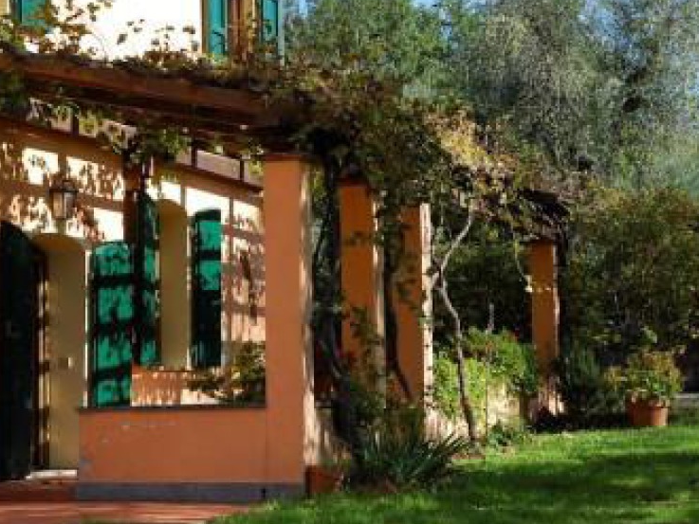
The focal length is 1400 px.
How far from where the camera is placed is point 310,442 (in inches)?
400

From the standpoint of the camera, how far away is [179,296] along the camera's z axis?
14820 mm

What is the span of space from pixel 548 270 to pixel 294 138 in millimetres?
10469

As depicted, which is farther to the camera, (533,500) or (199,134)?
(199,134)

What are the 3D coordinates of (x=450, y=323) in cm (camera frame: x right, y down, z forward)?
(123, 76, 1717)

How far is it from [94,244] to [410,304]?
3.13 m

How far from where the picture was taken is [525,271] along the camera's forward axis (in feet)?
70.4

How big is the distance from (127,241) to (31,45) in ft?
8.22

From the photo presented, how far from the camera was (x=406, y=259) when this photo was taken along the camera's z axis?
38.3 feet

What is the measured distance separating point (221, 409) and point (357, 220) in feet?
8.39

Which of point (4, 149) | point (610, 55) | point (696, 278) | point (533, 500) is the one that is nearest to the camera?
point (533, 500)

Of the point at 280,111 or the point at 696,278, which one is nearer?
the point at 280,111

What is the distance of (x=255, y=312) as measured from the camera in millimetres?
16467

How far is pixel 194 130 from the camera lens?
1178 centimetres

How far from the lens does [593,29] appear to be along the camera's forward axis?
87.6 ft

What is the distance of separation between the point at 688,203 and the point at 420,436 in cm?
997

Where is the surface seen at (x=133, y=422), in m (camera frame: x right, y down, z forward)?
(-1.61, 1.20, 10.43)

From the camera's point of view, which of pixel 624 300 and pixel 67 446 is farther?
pixel 624 300

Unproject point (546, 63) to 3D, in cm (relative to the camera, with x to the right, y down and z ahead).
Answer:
(365, -368, 2590)

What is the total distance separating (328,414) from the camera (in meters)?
10.7

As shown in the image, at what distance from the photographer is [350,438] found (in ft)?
34.7

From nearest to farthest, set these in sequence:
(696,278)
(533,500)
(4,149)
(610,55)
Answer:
(533,500) < (4,149) < (696,278) < (610,55)

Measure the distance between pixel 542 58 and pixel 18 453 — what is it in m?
16.5
